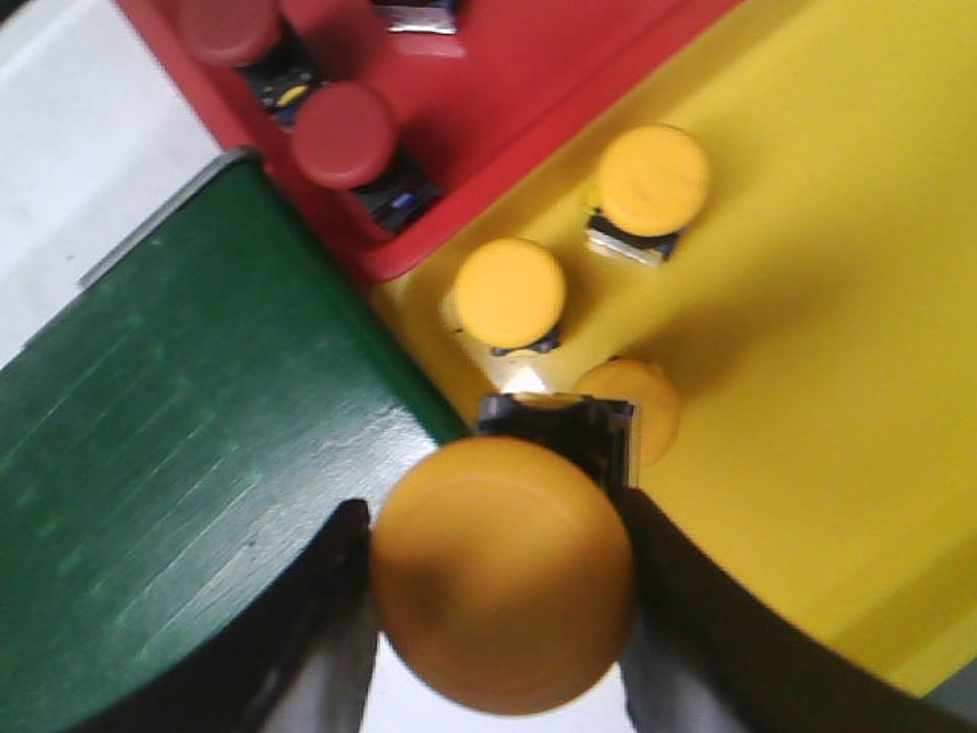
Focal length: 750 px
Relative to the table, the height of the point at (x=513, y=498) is 23.0 centimeters.
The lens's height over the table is 32.8 centimeters.
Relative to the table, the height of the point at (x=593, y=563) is 23.0 centimeters.
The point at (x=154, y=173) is 0.0 centimeters above the table.
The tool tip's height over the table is 21.1 centimeters.
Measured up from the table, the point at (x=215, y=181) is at 7.0 centimeters.
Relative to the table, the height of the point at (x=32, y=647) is 7.1 centimeters.
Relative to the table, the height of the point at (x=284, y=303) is 6.9 centimeters.
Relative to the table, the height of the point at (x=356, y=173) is 7.7 centimeters.
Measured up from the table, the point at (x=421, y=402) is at 6.5 centimeters.
